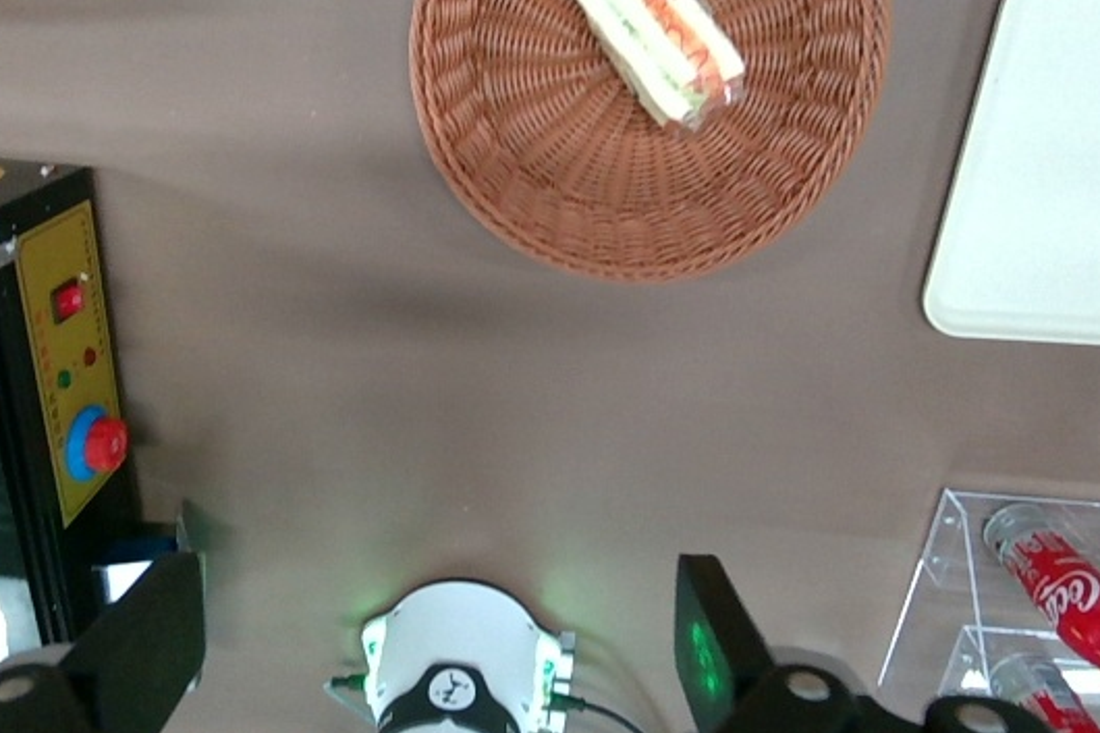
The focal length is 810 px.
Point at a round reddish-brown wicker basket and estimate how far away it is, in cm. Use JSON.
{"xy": [521, 111], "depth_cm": 55.7}
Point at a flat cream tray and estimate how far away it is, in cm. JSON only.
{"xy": [1071, 150], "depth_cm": 55.5}
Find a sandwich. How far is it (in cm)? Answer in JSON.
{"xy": [650, 13], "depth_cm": 44.9}
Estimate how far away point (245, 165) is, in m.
0.597
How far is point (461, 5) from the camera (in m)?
0.515
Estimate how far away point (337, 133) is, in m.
0.584
